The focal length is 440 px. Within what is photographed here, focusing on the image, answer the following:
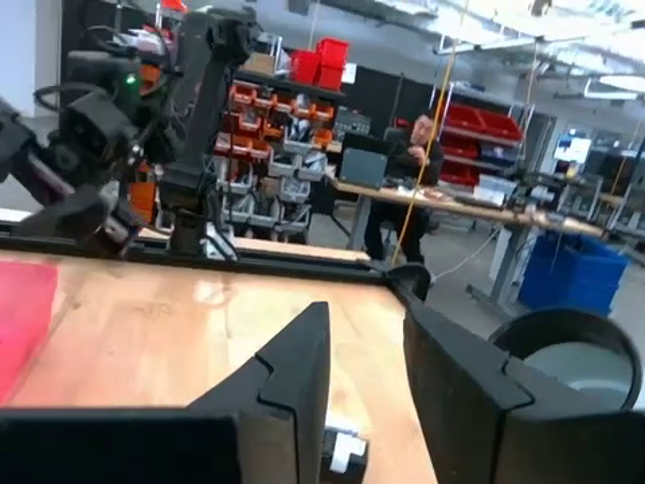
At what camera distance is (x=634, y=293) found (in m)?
4.110

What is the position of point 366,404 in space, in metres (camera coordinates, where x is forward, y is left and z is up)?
(0.460, -0.046, -0.172)

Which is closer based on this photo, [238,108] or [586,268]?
[238,108]

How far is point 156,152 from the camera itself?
21.58 inches

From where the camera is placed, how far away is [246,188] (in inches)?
91.23

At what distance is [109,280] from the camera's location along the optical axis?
60.6 centimetres

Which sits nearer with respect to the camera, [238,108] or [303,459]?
[303,459]

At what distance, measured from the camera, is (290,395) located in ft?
0.201

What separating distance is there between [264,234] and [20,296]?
1.935 metres

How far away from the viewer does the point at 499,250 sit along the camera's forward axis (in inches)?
125.52

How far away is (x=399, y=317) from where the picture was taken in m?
0.681

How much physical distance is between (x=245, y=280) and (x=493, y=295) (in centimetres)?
275.9

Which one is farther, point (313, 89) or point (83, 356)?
point (313, 89)

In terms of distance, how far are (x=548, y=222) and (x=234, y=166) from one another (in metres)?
1.890

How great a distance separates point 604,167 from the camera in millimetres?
5048

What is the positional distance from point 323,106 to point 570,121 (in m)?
3.975

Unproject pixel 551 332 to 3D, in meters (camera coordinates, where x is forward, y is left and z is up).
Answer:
(0.326, -0.173, -0.069)
